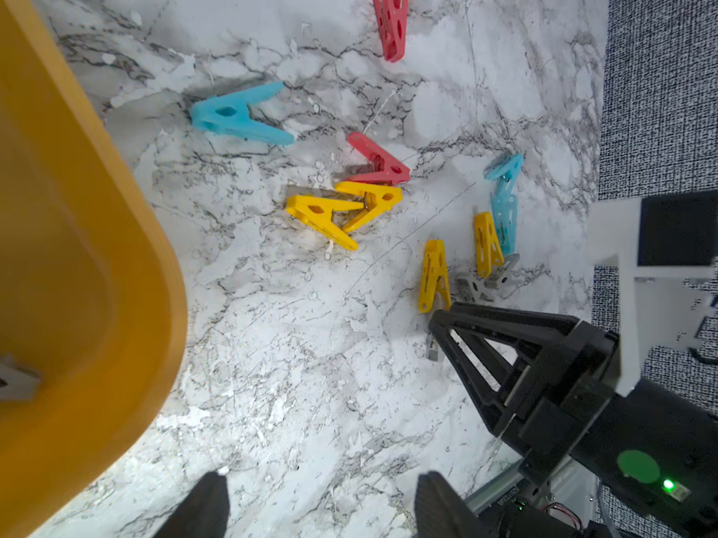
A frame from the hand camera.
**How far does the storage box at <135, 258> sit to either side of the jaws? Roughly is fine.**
left by 6 cm

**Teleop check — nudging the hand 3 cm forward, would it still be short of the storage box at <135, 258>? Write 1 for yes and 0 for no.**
1

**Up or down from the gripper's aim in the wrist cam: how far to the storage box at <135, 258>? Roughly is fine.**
up by 5 cm

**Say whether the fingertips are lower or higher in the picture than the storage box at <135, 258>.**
lower

